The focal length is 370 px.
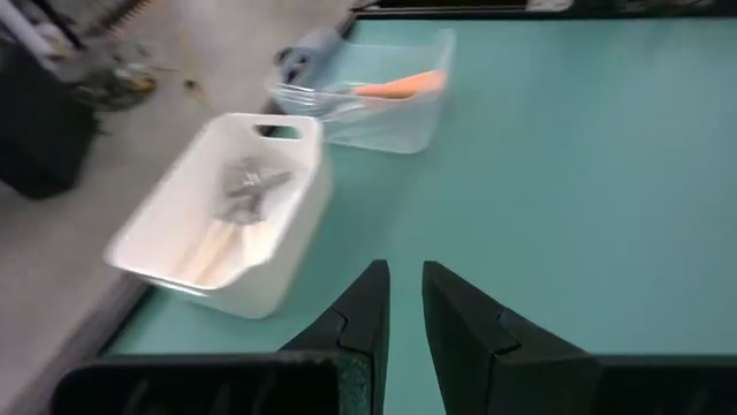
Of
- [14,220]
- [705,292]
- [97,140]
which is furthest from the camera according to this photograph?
[97,140]

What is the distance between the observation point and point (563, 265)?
307mm

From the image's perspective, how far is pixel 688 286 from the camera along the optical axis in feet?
0.91

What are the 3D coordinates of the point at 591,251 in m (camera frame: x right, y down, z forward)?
(0.184, 0.034, 0.310)

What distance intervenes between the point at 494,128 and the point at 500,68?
0.11m

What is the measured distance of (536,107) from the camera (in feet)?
1.40

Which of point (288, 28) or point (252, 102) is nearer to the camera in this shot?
point (252, 102)

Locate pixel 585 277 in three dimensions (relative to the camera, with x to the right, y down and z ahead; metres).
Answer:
(0.172, 0.053, 0.298)

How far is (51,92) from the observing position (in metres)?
1.98

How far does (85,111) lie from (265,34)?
1.22 metres

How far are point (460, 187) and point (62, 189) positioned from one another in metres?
2.30

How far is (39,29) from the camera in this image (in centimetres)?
270.9

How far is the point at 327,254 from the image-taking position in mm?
366

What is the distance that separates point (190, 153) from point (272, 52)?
7.573 ft

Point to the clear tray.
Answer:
(392,121)

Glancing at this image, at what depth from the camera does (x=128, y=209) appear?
1.78 meters

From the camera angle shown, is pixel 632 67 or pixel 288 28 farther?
pixel 288 28

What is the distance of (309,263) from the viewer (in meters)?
0.36
